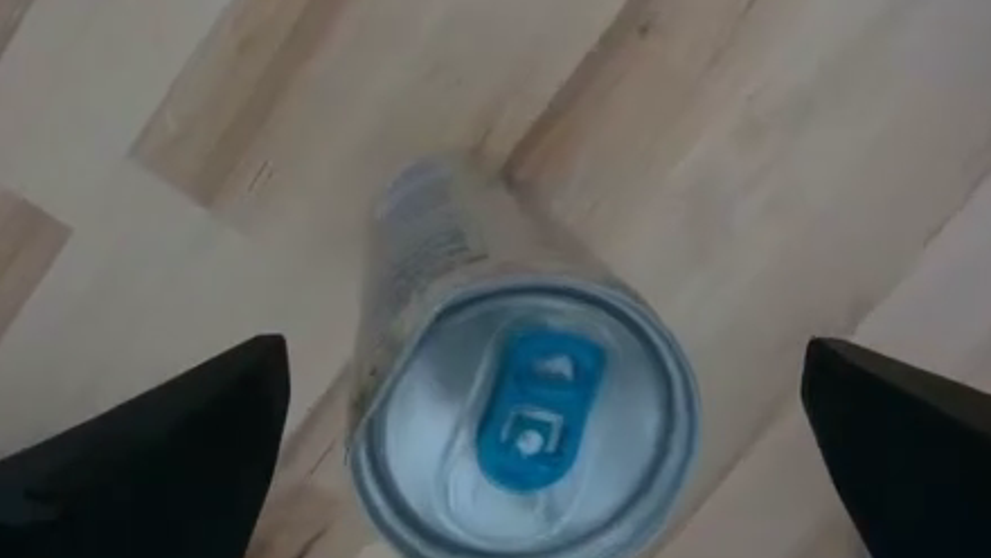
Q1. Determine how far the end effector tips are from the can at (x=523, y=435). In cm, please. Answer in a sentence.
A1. Measured from the fingertips, the can at (x=523, y=435) is 1.1 cm away.

